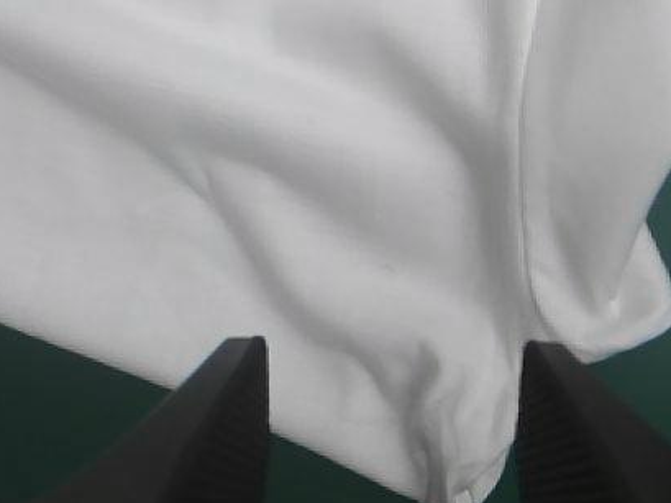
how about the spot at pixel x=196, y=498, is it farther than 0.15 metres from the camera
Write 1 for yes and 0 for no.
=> 0
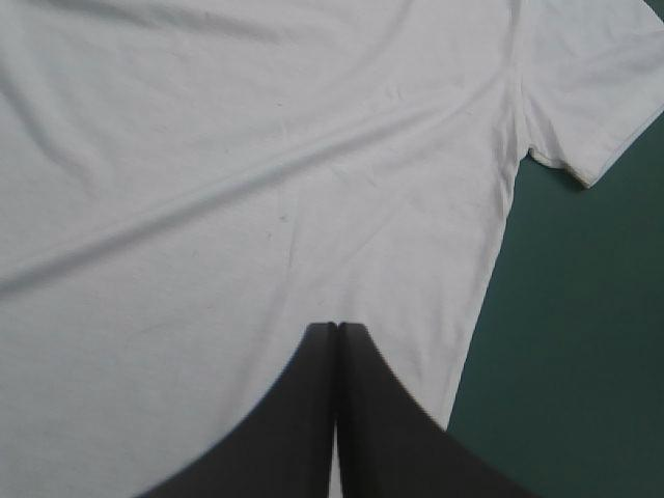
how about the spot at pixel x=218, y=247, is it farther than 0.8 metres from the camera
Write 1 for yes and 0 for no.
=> 0
